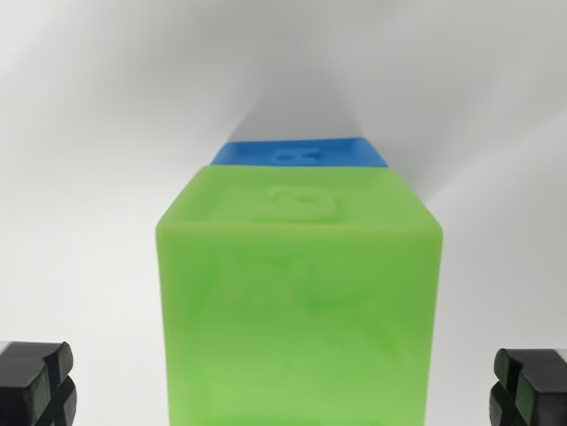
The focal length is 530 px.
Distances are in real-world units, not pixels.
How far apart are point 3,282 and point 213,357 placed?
150 millimetres

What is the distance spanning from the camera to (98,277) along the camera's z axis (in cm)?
21.8

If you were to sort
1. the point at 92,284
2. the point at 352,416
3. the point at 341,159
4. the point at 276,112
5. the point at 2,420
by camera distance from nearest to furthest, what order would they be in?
the point at 2,420
the point at 352,416
the point at 341,159
the point at 276,112
the point at 92,284

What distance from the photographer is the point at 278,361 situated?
0.109 metres

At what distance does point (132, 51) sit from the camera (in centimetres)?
19.0

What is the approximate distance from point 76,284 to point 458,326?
0.520ft

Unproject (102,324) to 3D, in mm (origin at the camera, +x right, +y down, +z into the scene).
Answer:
(-76, 47, 224)

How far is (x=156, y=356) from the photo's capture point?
228mm

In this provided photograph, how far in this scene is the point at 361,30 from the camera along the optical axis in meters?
0.185

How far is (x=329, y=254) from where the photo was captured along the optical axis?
0.335ft

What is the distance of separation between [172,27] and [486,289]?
156mm

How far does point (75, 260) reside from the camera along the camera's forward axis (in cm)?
21.6

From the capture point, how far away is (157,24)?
0.614 ft

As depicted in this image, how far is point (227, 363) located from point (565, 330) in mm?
170

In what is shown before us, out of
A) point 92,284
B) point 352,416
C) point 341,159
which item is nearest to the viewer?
point 352,416

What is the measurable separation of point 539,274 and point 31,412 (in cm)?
18.9

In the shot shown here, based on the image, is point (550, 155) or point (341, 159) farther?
point (550, 155)

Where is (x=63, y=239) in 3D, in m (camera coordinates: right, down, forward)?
(-0.088, 0.011, 0.213)

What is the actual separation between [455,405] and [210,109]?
16.4cm

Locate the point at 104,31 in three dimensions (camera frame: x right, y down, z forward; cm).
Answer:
(-6.2, -6.3, 18.8)

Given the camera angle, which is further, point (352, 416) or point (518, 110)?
point (518, 110)

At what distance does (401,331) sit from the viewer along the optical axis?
10.6 centimetres
